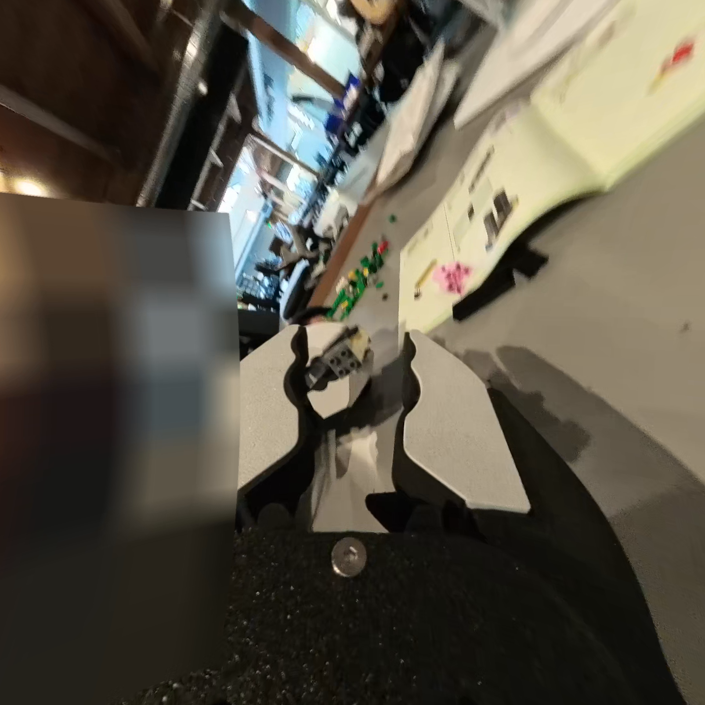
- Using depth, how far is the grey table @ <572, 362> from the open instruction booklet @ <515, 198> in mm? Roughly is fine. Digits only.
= 127
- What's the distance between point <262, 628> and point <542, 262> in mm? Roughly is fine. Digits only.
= 209
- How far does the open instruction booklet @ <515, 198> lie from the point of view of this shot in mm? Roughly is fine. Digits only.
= 204
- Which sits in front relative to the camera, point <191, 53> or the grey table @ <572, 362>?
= grey table @ <572, 362>
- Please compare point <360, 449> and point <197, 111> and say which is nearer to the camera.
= point <360, 449>
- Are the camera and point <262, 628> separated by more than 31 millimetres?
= Yes.
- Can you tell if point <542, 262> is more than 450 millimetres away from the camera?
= No.
